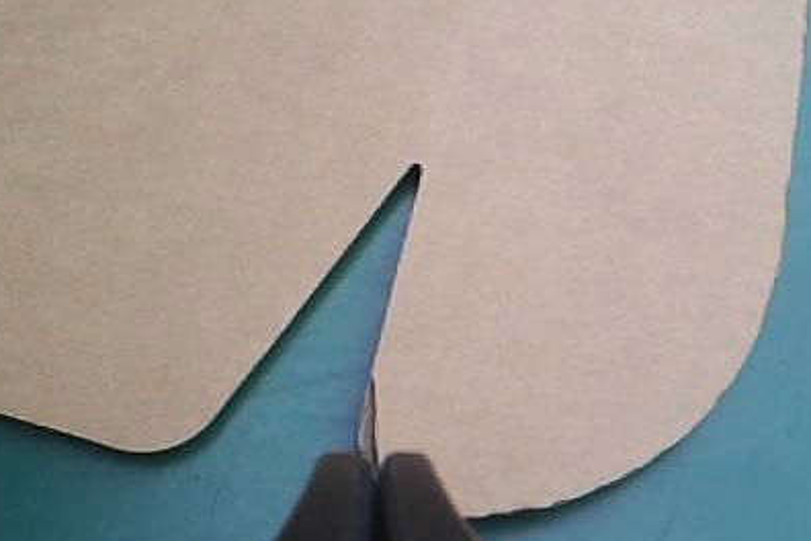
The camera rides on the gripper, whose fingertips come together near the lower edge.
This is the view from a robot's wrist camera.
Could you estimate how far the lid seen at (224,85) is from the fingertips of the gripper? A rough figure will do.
18 centimeters

